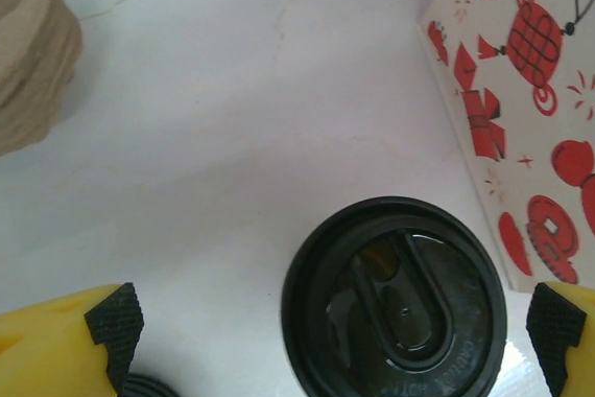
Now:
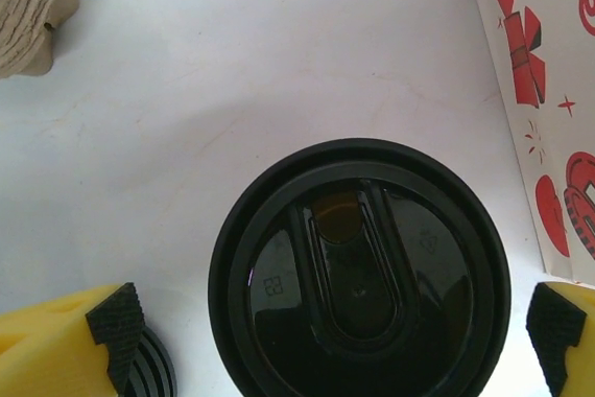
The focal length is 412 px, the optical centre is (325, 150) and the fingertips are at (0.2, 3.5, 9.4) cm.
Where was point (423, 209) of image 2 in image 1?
[449, 250]
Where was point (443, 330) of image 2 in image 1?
[471, 339]
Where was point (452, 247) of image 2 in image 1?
[471, 277]
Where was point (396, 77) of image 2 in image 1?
[373, 138]
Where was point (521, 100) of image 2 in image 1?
[480, 153]
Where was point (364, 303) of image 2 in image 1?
[411, 324]
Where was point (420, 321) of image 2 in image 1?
[455, 334]
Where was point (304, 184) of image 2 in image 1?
[365, 239]
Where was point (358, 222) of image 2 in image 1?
[395, 262]
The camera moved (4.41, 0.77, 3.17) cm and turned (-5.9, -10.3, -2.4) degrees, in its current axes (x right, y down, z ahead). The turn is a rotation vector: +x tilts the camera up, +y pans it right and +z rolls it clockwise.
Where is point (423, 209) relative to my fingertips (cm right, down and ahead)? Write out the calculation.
In image 1: (449, 250)
Lens distortion: small
With the camera's turn undone = (449, 250) rotated by (5.9, 10.3, 2.4) degrees = (528, 218)
Disparity in x = 528 - 423 = 105 px
Pixels from centre = 528 - 325 = 203 px
Depth = (focal length × move right - pixels from centre × move ahead) / disparity = (412 × 4.41 - 203 × 3.17) / 105 = (1816.92 - 643.51) / 105 = 1173.41 / 105 = 11.2 cm
Right of the camera = (x - centre x) × depth / focal length = (423 - 325) × 11.2 / 412 = 2.7 cm
Down from the camera = (y - centre y) × depth / focal length = (209 - 150) × 11.2 / 412 = 1.6 cm
Offset = (right, down, depth) - fingertips = (2.7, 1.6, 11.2) - (0.2, 3.5, 9.4) = (2.5, -1.9, 1.8) cm
If I closed now, would that point be between the fingertips? no
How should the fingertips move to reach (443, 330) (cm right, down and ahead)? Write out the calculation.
In image 1: (471, 339)
Lens distortion: small
With the camera's turn undone = (471, 339) rotated by (5.9, 10.3, 2.4) degrees = (545, 310)
Disparity in x = 545 - 443 = 102 px
Pixels from centre = 545 - 325 = 220 px
Depth = (focal length × move right - pixels from centre × move ahead) / disparity = (412 × 4.41 - 220 × 3.17) / 102 = (1816.92 - 697.4) / 102 = 1119.52 / 102 = 11.0 cm
Right of the camera = (x - centre x) × depth / focal length = (443 - 325) × 11.0 / 412 = 3.2 cm
Down from the camera = (y - centre y) × depth / focal length = (330 - 150) × 11.0 / 412 = 4.8 cm
Offset = (right, down, depth) - fingertips = (3.2, 4.8, 11.0) - (0.2, 3.5, 9.4) = (3.0, 1.3, 1.6) cm
If I closed now, would that point be between the fingertips? no
